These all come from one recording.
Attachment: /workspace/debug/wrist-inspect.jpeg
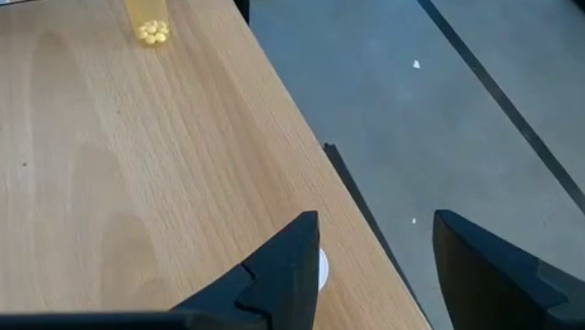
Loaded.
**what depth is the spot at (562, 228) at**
About 4.7 ft.

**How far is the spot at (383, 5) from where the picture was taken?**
About 6.0 ft.

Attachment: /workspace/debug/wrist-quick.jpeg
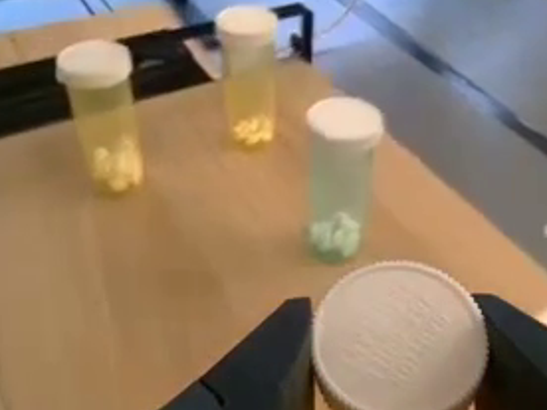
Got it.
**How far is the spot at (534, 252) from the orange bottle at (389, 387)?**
About 5.5 ft.

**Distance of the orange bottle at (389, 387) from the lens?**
About 0.3 ft.

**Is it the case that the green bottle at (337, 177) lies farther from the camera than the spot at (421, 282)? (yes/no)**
Yes.

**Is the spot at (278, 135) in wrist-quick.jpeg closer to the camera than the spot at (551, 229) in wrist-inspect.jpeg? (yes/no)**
Yes.

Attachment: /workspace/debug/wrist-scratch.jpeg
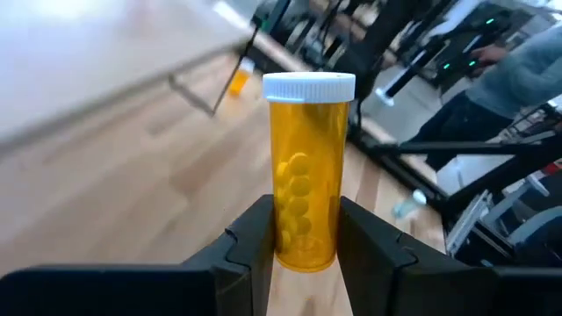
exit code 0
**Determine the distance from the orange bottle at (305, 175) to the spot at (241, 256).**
About 0.1 ft.

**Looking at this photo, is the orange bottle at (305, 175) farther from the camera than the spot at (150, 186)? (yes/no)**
No.

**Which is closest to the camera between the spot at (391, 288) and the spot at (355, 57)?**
The spot at (391, 288).

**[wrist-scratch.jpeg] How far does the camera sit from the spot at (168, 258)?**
About 1.0 ft.

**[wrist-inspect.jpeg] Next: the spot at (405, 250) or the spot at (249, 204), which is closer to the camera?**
The spot at (249, 204).

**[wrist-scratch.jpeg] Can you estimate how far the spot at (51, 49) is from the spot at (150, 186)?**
About 0.6 ft.

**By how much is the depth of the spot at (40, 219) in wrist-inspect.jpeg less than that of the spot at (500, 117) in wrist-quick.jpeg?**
6.1 ft.

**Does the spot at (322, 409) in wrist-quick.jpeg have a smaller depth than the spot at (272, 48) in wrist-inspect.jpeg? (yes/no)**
Yes.

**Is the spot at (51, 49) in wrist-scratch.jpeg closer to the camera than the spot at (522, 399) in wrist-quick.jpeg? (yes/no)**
No.

